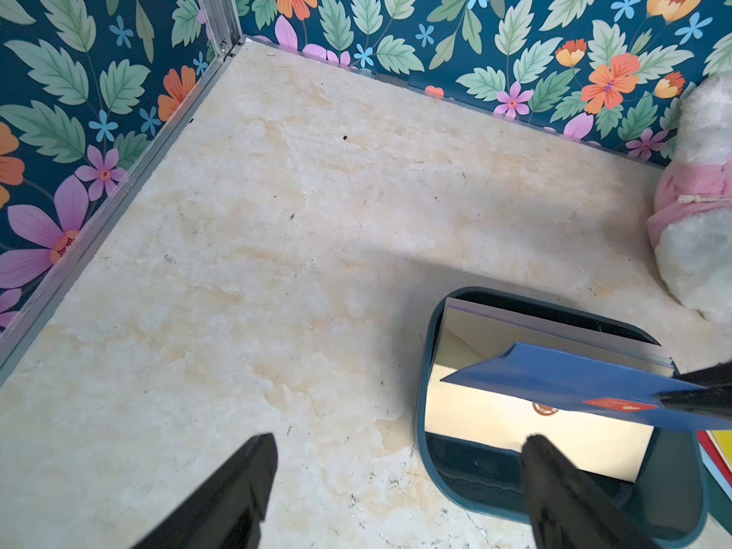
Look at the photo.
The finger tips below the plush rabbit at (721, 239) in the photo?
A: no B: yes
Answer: B
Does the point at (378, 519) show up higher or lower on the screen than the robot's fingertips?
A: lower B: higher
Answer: A
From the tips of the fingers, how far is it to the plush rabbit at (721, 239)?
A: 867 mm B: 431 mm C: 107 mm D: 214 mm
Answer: B
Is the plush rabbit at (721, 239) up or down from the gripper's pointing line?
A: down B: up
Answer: A
